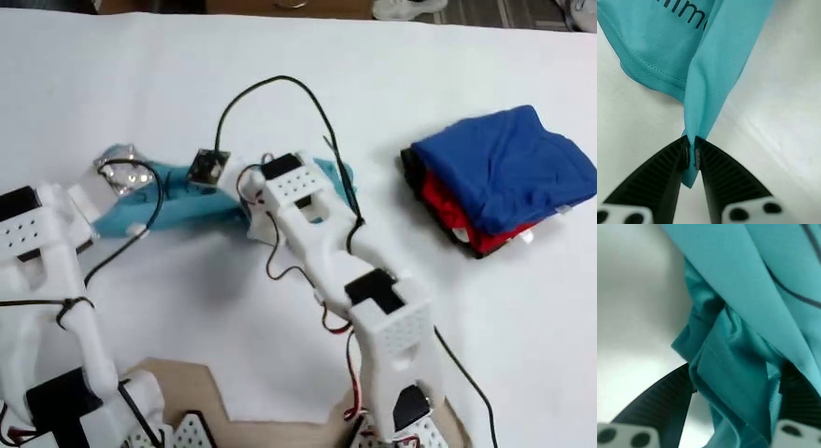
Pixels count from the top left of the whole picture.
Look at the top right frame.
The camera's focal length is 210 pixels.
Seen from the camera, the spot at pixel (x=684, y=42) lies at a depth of 17.9 cm.
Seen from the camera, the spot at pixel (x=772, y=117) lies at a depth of 18.9 cm.
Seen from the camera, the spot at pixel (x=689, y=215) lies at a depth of 26.0 cm.
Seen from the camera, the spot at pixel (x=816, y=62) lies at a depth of 16.4 cm.
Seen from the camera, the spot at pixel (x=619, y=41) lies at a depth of 19.4 cm.
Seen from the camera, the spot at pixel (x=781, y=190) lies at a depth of 21.1 cm.
